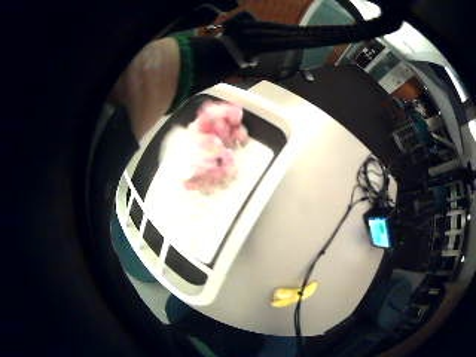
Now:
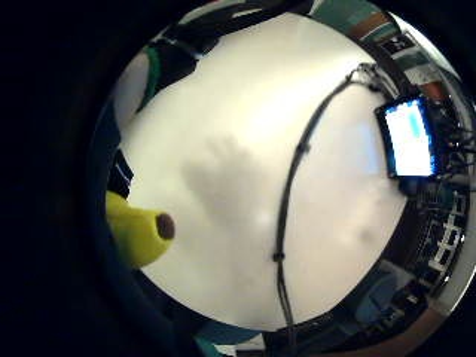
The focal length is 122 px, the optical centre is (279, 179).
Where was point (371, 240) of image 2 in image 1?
[362, 276]
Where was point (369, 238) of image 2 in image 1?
[361, 275]
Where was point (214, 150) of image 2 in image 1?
[294, 273]
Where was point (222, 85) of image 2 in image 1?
[287, 244]
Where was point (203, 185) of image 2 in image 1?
[291, 284]
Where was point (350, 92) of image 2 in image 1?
[347, 213]
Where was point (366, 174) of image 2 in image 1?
[355, 253]
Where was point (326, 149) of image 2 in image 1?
[335, 255]
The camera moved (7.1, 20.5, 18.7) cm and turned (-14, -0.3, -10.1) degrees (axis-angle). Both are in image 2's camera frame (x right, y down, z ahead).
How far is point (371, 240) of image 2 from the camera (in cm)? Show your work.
Match in image 1: (362, 276)
Lens distortion: too large to triangulate
Depth ≈ 16.8 cm
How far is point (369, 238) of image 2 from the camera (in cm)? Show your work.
Match in image 1: (361, 275)
Lens distortion: too large to triangulate
Depth ≈ 16.7 cm
